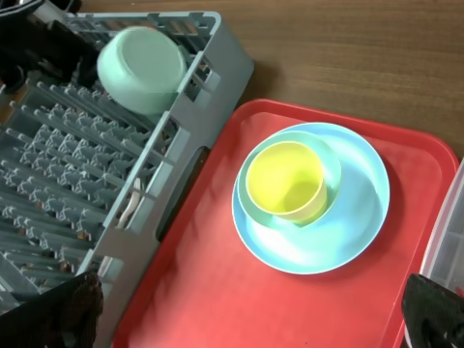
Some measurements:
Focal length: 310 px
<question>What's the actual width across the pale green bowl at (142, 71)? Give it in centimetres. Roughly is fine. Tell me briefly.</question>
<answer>The pale green bowl at (142, 71): about 11 cm.</answer>
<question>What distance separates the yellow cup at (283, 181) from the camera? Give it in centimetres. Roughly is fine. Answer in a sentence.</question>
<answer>It's roughly 35 cm from the lens.</answer>
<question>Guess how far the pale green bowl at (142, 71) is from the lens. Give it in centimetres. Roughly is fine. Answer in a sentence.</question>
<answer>That's 40 cm.</answer>
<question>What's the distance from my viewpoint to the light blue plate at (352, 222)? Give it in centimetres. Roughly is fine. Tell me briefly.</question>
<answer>Close to 34 cm.</answer>
